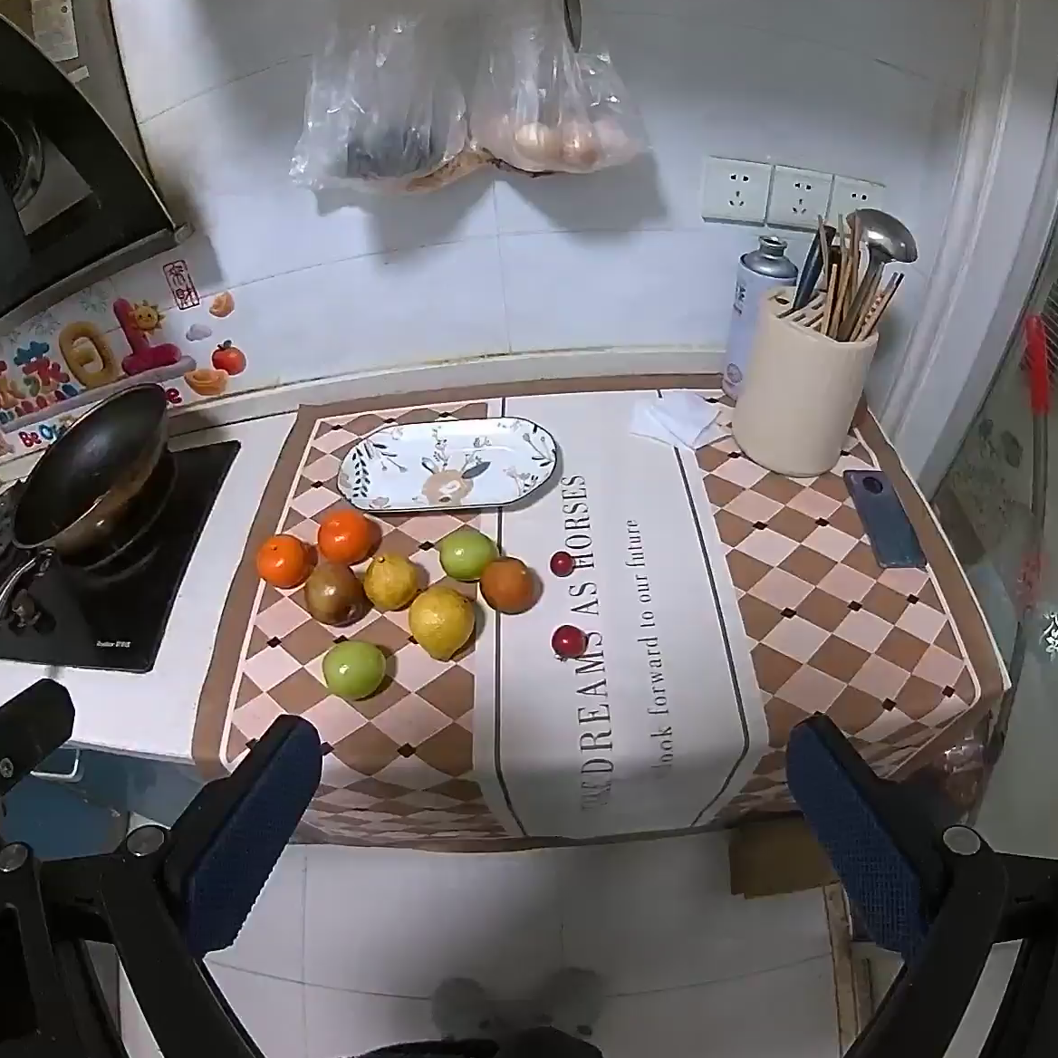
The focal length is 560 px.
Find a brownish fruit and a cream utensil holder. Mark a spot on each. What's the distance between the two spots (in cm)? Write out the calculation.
Brownish fruit: at (509, 587), depth ≈ 54.6 cm
Cream utensil holder: at (806, 379), depth ≈ 56.7 cm
Gap in the image plane ≈ 40.4 cm
Depth gap = 56.7 − 54.6 = 2.1 cm
Total distance = √(gap in the image plane² + depth gap²) = √(40.4² + 2.1²) = 40.5 cm
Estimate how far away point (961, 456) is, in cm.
70.9
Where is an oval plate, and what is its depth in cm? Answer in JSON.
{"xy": [454, 465], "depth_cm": 70.4}
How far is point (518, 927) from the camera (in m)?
1.013
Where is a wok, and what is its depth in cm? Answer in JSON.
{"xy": [111, 465], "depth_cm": 67.2}
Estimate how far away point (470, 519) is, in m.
0.656
